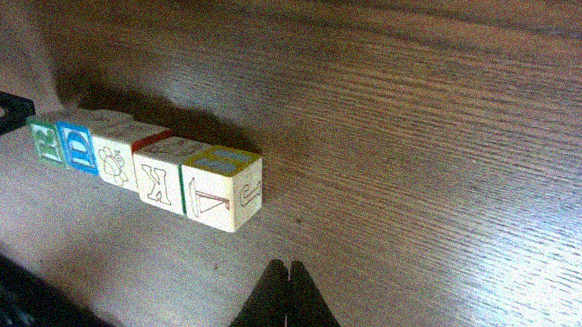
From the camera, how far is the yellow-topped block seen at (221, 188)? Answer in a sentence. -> The z-distance from the camera to the yellow-topped block seen at (221, 188) is 13.7 centimeters.
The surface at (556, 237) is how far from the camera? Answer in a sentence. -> Judging by eye, the surface at (556, 237) is 11.8 centimeters from the camera.
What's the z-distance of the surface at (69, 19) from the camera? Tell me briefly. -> The depth of the surface at (69, 19) is 18.3 centimeters.
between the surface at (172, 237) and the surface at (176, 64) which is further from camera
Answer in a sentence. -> Between the surface at (172, 237) and the surface at (176, 64), the object deeper in the scene is the surface at (172, 237).
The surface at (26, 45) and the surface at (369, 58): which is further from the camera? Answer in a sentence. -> Depth comparison of the surface at (26, 45) and the surface at (369, 58): the farther is the surface at (26, 45).
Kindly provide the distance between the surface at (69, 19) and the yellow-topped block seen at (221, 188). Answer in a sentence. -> The direct distance between the surface at (69, 19) and the yellow-topped block seen at (221, 188) works out to 15.2 centimeters.
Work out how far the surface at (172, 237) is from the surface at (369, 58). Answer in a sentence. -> The surface at (172, 237) and the surface at (369, 58) are 17.8 centimeters apart.
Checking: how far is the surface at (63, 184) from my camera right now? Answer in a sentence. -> Relative to the camera, the surface at (63, 184) sits at a depth of 25.4 centimeters.
